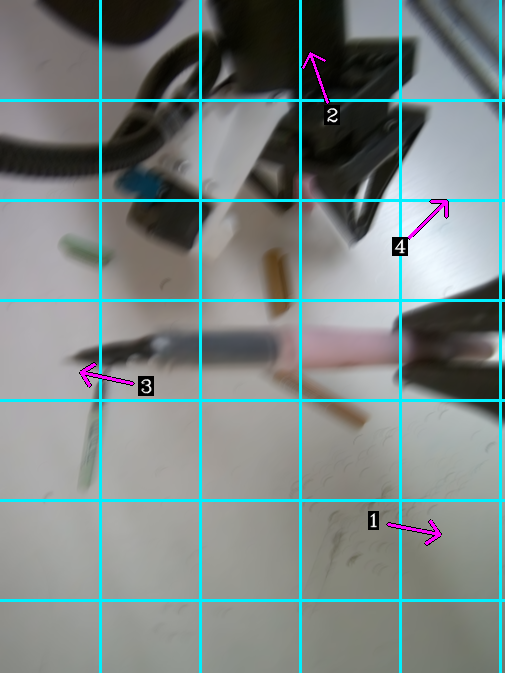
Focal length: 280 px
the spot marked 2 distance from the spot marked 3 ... 308 mm
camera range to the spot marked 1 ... 210 mm
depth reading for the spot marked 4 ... 232 mm
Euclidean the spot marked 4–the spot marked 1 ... 263 mm
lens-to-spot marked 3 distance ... 300 mm
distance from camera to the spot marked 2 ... 131 mm
